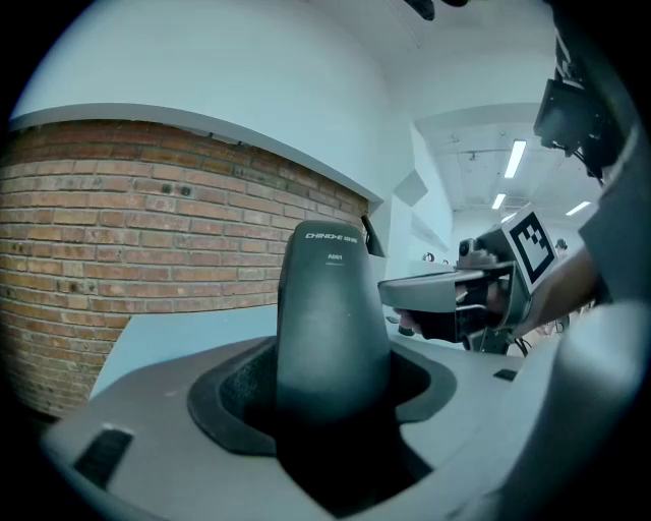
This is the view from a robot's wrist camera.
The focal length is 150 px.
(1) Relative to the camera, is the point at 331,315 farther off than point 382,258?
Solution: no
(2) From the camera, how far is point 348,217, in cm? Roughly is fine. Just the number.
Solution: 95
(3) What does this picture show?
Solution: It shows a wide-angle indoor view of a dark upright piece on a grey base, with a brick wall to the left and a hand holding a device with a black-and-white marker to the right.
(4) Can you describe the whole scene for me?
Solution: A dark, rounded upright piece with small pale lettering stands in the middle, rising from a grey base with a black-rimmed opening. Behind it are a pale surface, a red-brick wall on the left and white walls above. On the right, a hand holds a device bearing a black-and-white square marker, with ceiling lights glowing in the room beyond.
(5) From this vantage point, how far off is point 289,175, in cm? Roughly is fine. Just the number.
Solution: 65
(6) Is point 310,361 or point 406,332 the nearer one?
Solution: point 310,361
